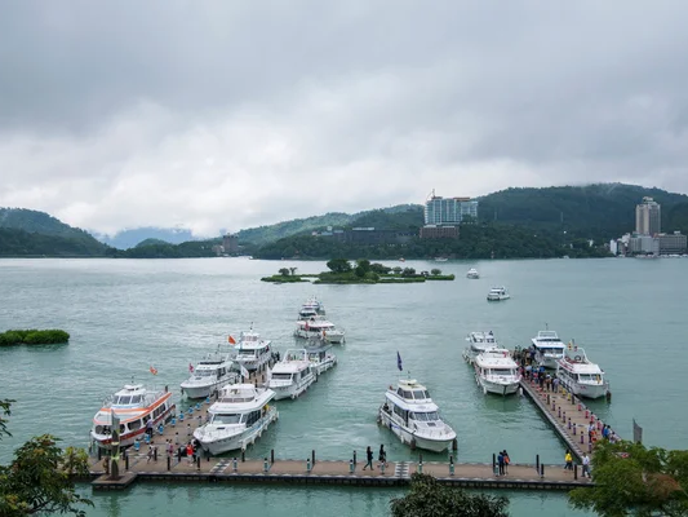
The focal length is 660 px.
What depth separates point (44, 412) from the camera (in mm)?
45858

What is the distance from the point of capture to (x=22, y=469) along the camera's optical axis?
15887mm

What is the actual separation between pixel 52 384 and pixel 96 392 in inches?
233

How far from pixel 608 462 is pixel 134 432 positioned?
25.8 meters

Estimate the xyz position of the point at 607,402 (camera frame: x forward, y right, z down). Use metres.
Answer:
(47.68, 19.02, 10.41)

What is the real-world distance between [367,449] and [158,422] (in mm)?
13615

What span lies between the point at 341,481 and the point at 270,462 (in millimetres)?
4250

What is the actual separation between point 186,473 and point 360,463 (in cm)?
846

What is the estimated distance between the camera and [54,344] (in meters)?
77.0

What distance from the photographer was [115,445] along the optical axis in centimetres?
3176

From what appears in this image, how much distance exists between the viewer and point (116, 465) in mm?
31101

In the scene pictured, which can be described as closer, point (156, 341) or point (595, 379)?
point (595, 379)

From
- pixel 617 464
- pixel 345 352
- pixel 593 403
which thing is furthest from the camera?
pixel 345 352

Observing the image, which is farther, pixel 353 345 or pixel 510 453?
pixel 353 345

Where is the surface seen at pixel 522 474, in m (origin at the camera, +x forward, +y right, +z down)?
(30.94, 8.34, 10.14)

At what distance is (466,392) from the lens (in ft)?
167

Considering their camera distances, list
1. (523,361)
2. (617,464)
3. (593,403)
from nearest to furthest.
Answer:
(617,464) < (593,403) < (523,361)

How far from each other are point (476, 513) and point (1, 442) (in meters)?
32.2

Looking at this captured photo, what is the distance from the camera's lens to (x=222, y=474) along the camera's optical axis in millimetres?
31677

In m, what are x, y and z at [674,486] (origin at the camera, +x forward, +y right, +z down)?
(18.43, 9.23, 6.37)

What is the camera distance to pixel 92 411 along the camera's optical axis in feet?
150

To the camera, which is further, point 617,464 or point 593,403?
point 593,403

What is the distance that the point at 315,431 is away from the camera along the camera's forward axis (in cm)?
4070
